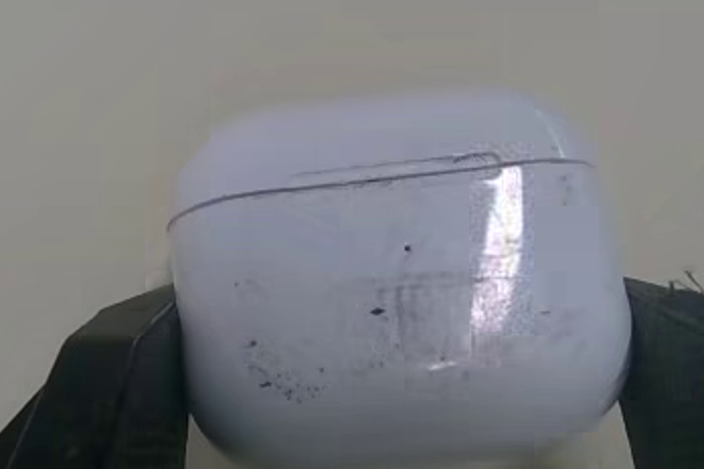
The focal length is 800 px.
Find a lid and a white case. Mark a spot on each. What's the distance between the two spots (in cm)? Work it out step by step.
Lid: pixel (369, 138), depth: about 8.9 cm
White case: pixel (401, 279), depth: about 8.2 cm
Difference in the image plane: about 1.6 cm
Depth difference = 8.9 - 8.2 = 0.7 cm
Distance = sqrt(difference in the image plane^2 + depth difference^2) = sqrt(1.6^2 + 0.7^2) = 1.7 cm
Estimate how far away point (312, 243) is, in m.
0.084
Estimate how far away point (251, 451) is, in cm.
8.3
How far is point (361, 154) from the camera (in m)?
0.088
